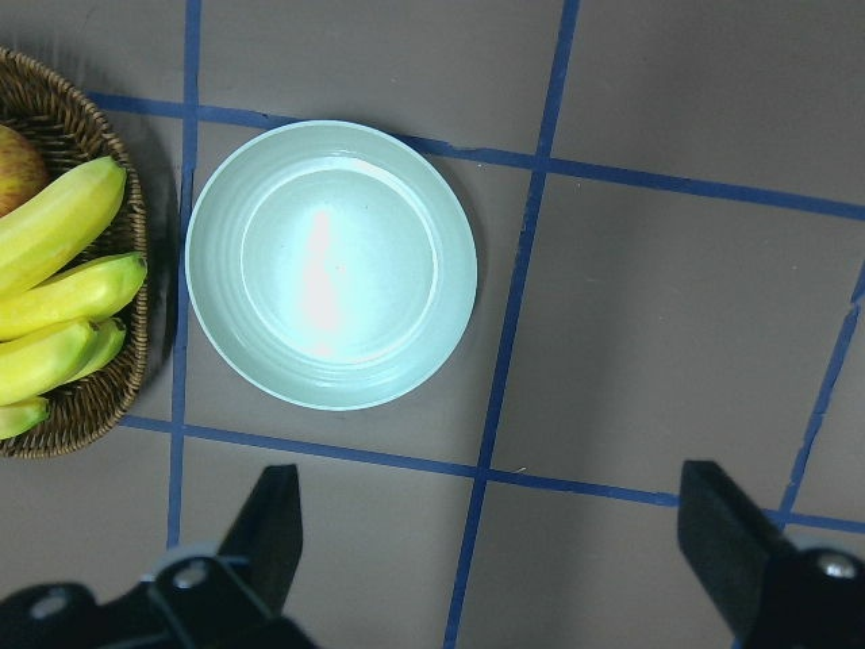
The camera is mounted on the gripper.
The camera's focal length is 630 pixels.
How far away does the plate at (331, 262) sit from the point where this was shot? I'd say 44 cm.
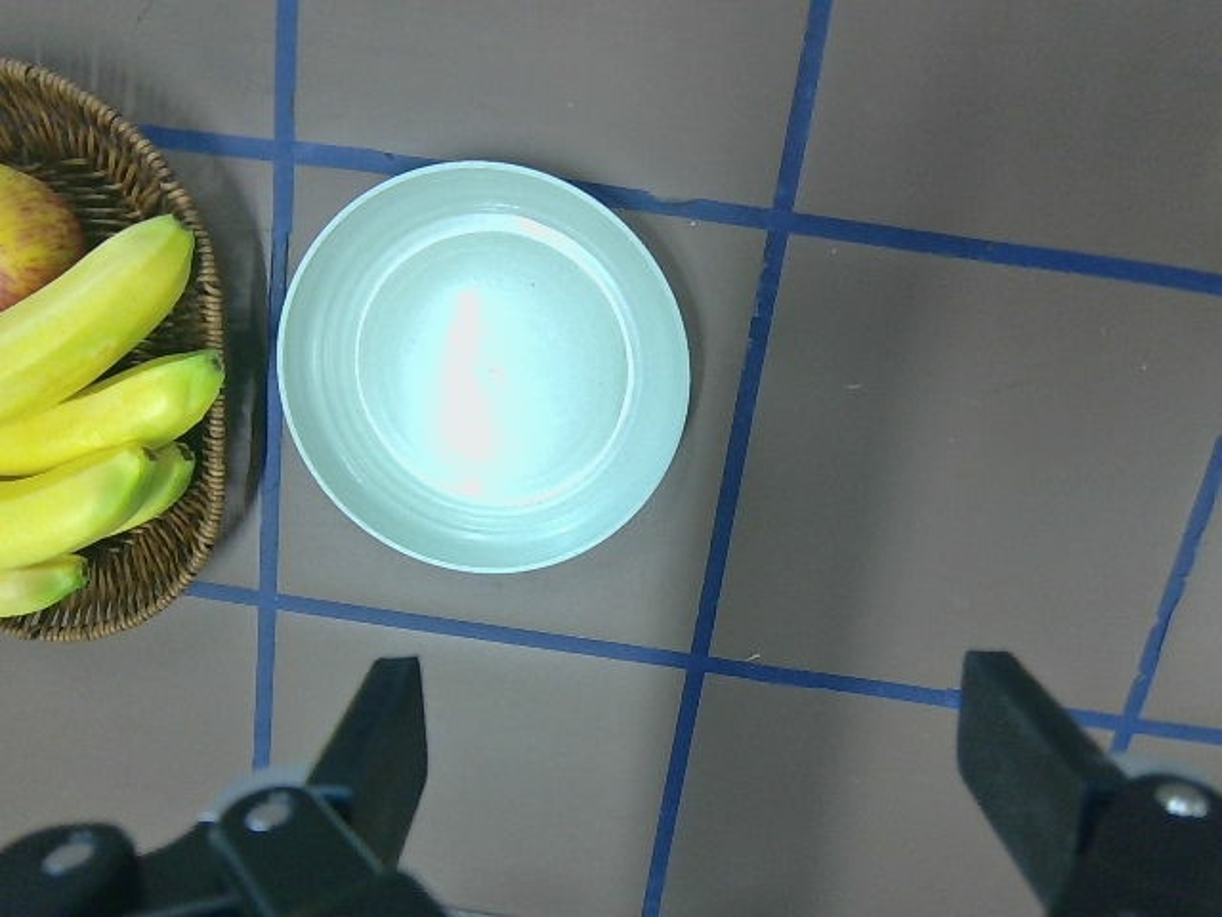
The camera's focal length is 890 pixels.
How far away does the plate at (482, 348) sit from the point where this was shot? I'd say 44 cm.
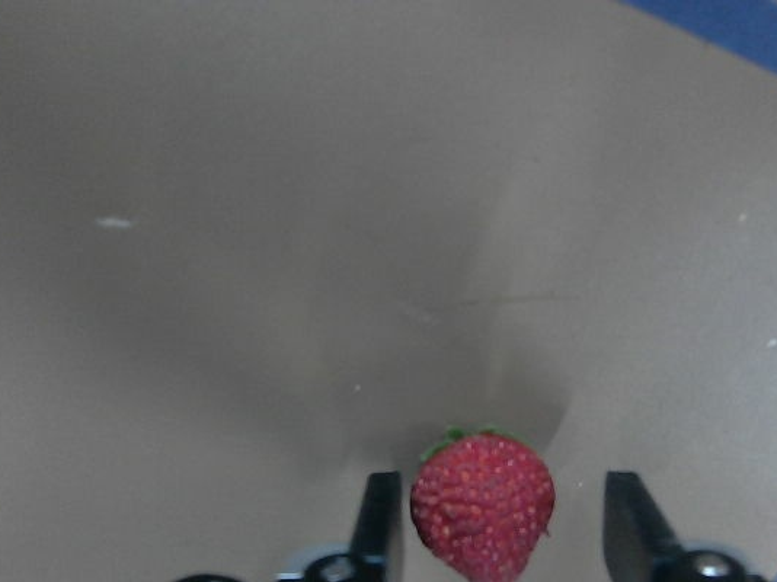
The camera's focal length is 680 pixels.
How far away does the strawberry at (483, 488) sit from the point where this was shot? I'd say 14 cm.
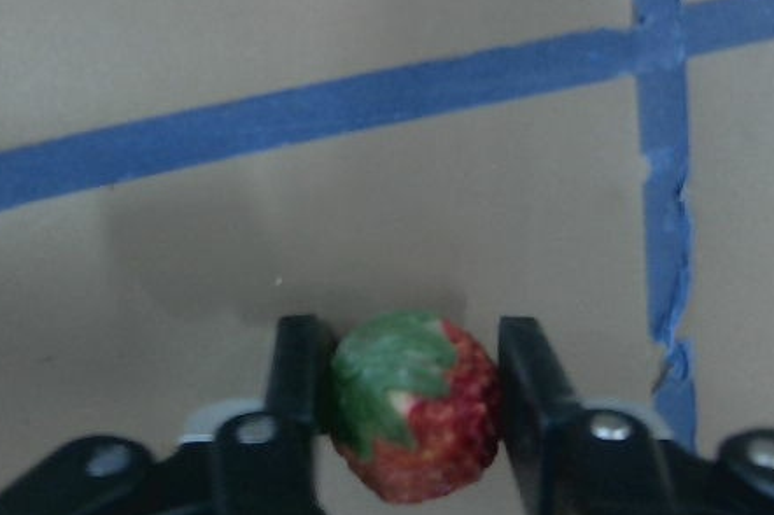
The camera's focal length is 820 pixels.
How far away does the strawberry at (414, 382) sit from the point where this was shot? I'd say 13 cm.
